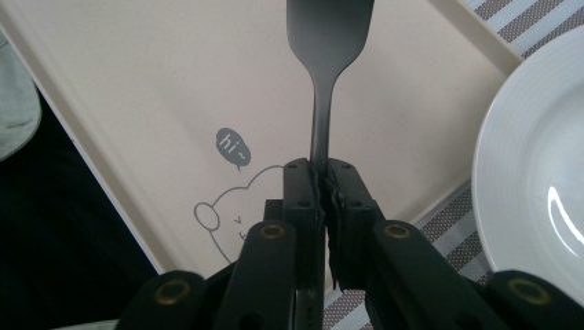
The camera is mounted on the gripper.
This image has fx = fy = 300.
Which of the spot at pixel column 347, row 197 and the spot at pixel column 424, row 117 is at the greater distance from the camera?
The spot at pixel column 424, row 117
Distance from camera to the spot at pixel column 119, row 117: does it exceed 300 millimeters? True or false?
False
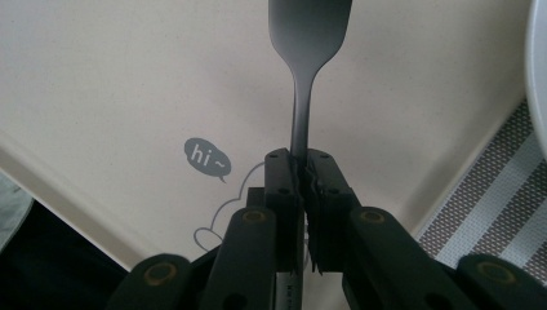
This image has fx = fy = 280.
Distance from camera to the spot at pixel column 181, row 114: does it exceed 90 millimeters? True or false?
True
